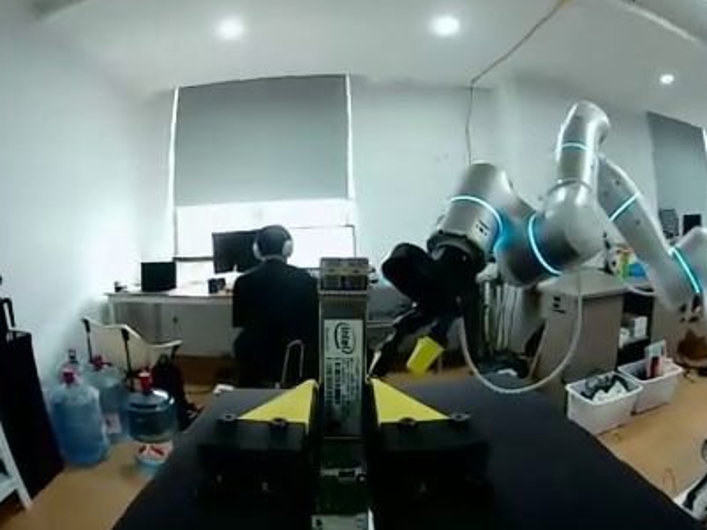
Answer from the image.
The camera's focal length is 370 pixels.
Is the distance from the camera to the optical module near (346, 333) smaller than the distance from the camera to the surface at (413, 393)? Yes
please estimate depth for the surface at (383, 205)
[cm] Approximately 320.6cm
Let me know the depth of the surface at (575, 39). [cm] Approximately 207.7cm
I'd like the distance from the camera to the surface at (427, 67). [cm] Approximately 290.7cm
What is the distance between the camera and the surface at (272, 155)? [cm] Approximately 312.3cm
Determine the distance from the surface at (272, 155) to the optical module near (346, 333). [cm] Approximately 324.4cm
